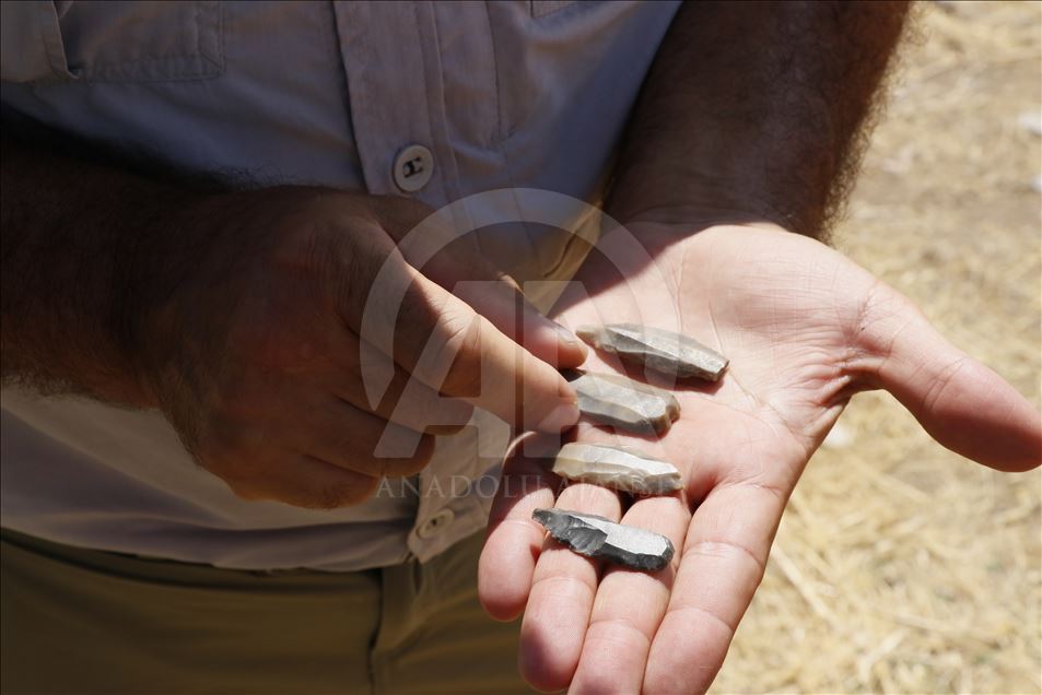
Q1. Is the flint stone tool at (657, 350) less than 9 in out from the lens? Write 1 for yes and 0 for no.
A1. 0

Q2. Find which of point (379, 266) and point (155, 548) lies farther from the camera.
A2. Point (155, 548).

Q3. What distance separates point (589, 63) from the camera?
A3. 20.5 in.

